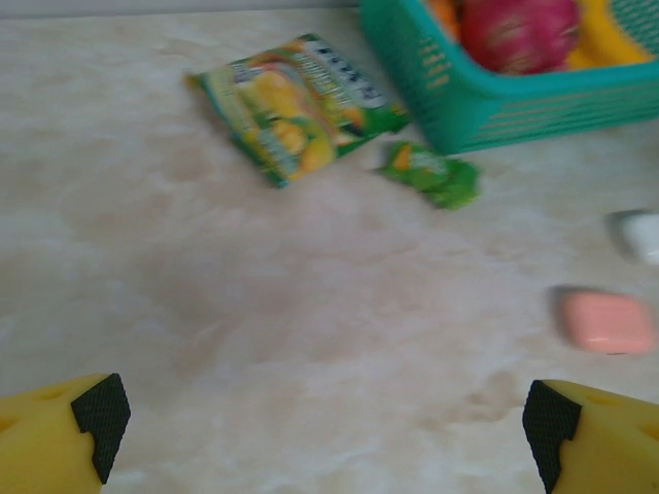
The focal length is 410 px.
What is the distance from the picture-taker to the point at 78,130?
1.044 ft

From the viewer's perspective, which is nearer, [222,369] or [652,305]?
[222,369]

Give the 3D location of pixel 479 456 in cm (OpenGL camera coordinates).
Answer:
(9.4, -12.4, -24.0)

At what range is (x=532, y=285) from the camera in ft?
1.003

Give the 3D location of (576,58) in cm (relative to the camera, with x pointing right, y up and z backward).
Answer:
(24.9, 18.9, -39.3)

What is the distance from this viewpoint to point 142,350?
244 mm

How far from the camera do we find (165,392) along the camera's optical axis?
0.769 feet

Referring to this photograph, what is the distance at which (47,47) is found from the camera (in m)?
0.357

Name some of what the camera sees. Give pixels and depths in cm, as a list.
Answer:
- snack packet (293,103): 32.8 cm

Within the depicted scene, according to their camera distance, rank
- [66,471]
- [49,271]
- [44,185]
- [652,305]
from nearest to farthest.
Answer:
[66,471] → [49,271] → [44,185] → [652,305]

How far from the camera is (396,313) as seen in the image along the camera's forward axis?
0.279 meters

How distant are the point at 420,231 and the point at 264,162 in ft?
0.430

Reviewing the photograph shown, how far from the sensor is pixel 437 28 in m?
0.268

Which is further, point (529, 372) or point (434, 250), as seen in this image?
point (434, 250)

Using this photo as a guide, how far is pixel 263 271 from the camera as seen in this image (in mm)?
281

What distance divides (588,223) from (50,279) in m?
0.414

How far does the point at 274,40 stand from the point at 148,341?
31.6 cm

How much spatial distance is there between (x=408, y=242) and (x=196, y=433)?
7.61 inches
